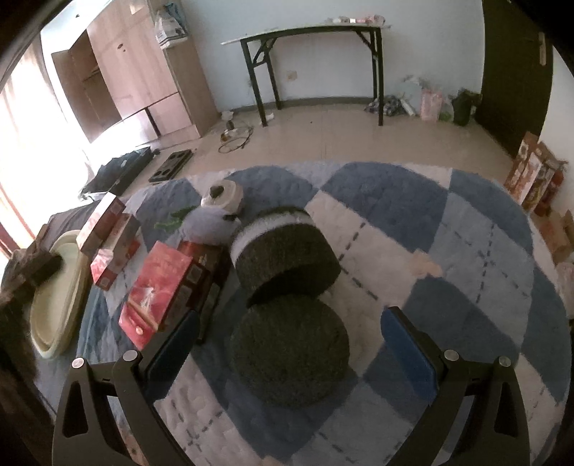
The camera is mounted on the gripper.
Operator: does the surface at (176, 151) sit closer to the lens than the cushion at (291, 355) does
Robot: no
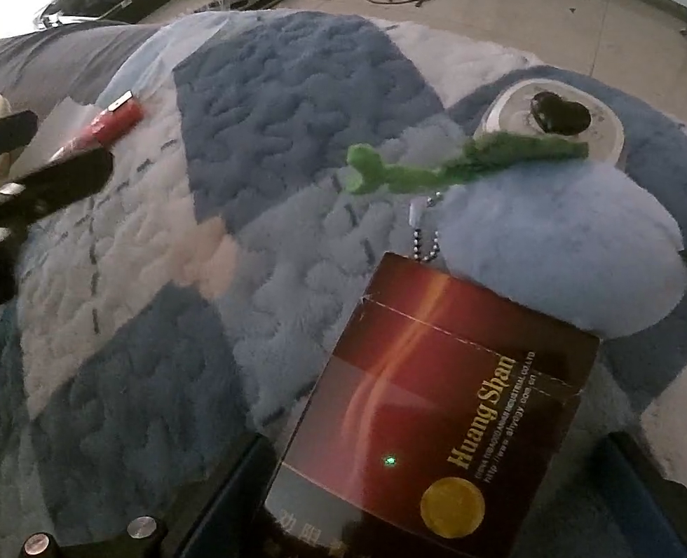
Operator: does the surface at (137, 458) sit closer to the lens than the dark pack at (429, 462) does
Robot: no
